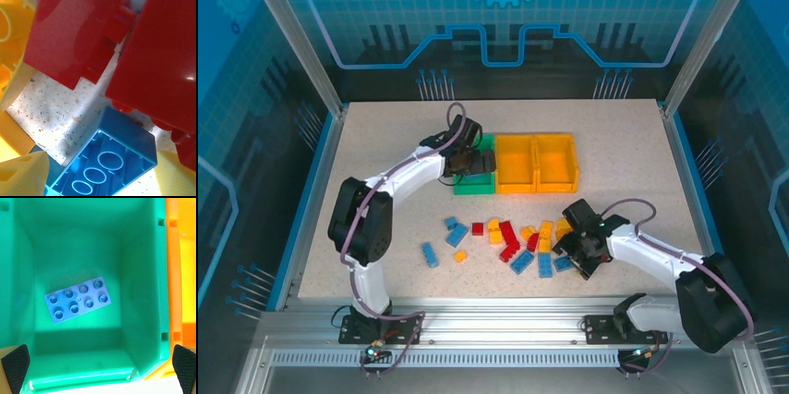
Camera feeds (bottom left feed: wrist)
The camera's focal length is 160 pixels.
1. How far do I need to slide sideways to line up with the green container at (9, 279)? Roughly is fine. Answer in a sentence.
Lining my fingers up with the green container at (9, 279) takes a sideways move of 6 cm to the left.
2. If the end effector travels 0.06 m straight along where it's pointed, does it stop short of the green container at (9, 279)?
no
